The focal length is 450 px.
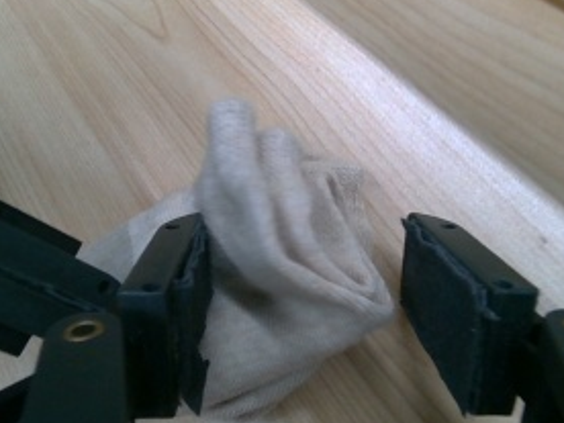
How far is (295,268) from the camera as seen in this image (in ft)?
0.254

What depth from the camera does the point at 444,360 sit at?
0.257ft

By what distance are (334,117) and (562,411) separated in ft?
0.321

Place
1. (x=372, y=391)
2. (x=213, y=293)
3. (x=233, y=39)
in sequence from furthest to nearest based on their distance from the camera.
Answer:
(x=233, y=39) > (x=372, y=391) > (x=213, y=293)

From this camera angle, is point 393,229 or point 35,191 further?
point 35,191

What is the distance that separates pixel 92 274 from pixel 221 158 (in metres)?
0.040

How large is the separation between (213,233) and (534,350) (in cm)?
5.6

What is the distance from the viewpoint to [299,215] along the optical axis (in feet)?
0.267

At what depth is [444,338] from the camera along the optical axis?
0.256 ft

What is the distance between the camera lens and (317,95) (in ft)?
0.454

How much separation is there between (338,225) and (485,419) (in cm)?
5.7

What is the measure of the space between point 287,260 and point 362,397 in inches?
1.98

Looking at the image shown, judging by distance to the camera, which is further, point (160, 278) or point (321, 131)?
point (321, 131)

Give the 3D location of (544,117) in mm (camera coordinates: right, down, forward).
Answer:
(69, -25, 119)

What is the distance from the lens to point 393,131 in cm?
12.8

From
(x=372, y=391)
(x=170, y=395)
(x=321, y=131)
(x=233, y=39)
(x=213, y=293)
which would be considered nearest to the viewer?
(x=170, y=395)

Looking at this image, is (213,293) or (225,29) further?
(225,29)

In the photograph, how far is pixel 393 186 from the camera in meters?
0.122

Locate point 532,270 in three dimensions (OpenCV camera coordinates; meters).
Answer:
(0.060, 0.014, 0.107)

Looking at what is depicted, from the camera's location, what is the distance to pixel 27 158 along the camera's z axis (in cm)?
16.1

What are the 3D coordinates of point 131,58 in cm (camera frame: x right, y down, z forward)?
(-5.6, -5.7, 16.4)

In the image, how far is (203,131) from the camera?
0.144m

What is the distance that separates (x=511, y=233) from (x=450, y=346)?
0.048 m
